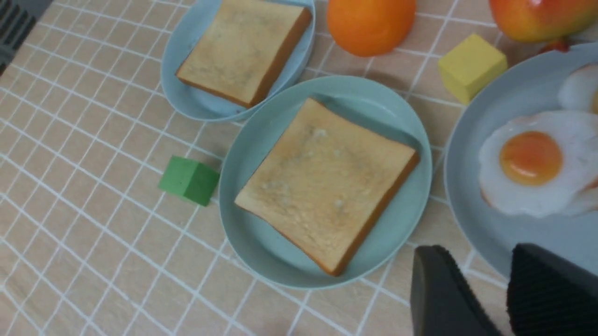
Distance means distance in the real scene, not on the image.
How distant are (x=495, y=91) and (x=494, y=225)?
9.9 centimetres

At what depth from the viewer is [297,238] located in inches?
13.13

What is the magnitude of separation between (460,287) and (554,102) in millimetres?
273

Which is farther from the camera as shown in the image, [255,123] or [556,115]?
[255,123]

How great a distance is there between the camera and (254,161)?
0.398m

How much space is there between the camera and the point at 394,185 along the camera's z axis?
1.046ft

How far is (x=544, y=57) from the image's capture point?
303mm

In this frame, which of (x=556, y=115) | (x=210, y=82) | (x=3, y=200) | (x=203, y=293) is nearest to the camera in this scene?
(x=556, y=115)

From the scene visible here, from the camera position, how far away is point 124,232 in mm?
439

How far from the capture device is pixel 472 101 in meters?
0.313

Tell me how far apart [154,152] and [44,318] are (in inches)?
8.07

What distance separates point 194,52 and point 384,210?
285 mm

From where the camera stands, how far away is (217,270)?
0.376 metres

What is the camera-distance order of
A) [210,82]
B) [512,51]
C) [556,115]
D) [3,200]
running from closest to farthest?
[556,115] < [512,51] < [210,82] < [3,200]

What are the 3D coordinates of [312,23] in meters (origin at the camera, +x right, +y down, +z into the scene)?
(0.005, -0.149, 0.413)

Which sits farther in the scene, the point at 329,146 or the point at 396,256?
the point at 329,146

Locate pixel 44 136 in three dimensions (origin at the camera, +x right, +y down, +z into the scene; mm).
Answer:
(-347, -52, 561)

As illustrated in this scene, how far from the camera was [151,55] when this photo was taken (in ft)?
1.736

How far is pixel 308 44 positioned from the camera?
403mm

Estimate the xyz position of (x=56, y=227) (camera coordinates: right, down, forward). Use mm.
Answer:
(-286, 59, 485)

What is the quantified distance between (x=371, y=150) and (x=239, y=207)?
5.16 inches

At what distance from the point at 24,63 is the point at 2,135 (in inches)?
4.91
